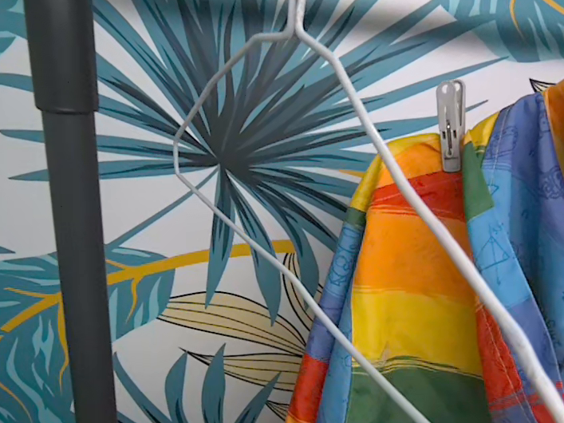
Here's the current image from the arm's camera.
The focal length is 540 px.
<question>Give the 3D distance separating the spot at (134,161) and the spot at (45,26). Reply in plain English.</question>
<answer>Roughly 0.374 meters.</answer>
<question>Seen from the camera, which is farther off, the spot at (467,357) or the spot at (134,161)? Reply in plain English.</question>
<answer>My answer is the spot at (134,161).</answer>
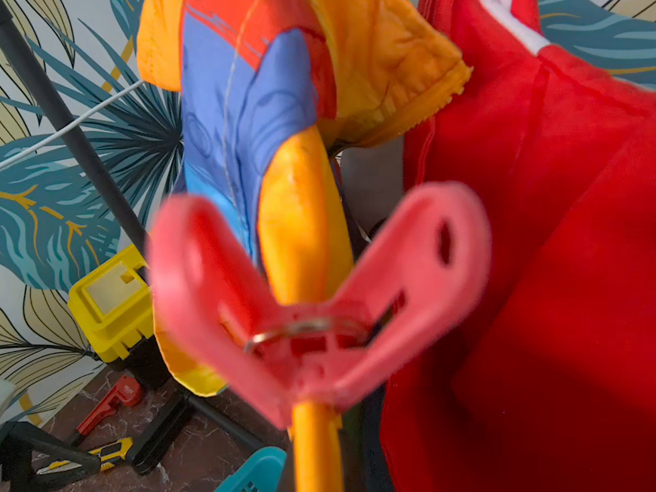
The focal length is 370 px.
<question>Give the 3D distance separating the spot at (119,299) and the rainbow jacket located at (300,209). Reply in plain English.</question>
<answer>Roughly 0.610 meters.</answer>
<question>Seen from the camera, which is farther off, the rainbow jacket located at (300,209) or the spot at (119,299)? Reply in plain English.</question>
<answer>My answer is the spot at (119,299).</answer>
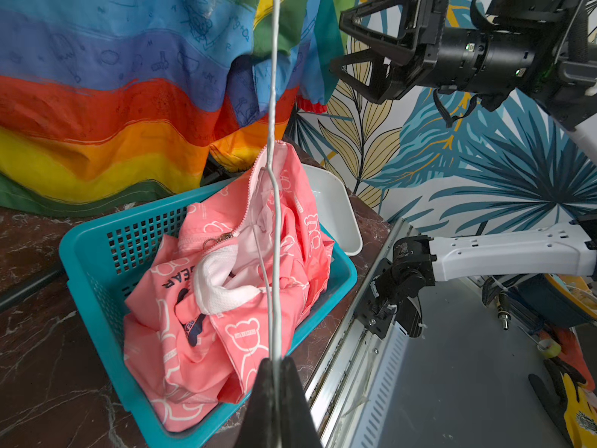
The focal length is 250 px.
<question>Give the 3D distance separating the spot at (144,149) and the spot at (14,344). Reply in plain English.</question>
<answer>Roughly 0.277 meters.</answer>
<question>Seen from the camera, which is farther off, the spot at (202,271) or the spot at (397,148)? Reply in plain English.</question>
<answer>My answer is the spot at (397,148).</answer>
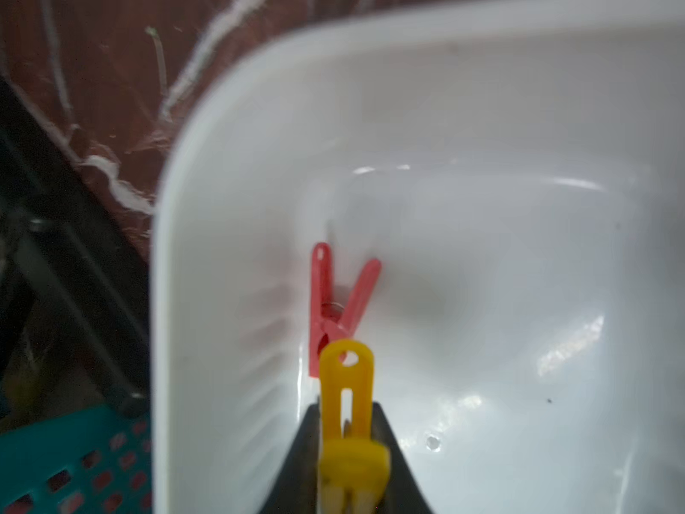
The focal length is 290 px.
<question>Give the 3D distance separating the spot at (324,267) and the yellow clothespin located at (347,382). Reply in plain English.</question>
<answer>Roughly 0.056 meters.</answer>
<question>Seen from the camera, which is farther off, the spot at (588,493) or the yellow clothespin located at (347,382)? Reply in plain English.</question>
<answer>My answer is the spot at (588,493).</answer>
